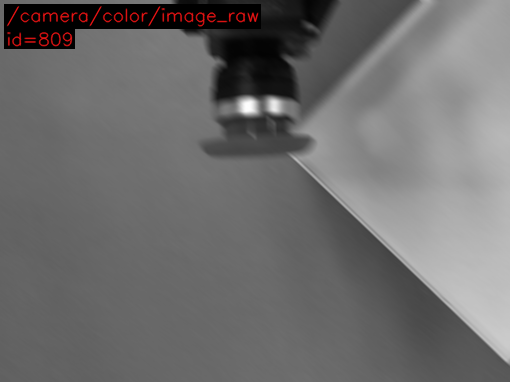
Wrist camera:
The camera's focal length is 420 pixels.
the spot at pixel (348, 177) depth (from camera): 32.1 cm
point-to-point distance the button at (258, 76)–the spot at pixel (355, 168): 20.5 cm
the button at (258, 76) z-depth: 13.0 cm
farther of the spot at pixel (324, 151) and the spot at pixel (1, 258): The spot at pixel (1, 258)
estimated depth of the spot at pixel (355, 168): 32.0 cm
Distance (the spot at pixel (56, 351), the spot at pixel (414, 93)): 40.3 cm
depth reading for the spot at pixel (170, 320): 40.4 cm
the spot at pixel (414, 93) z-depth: 31.2 cm
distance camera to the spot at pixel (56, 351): 41.3 cm
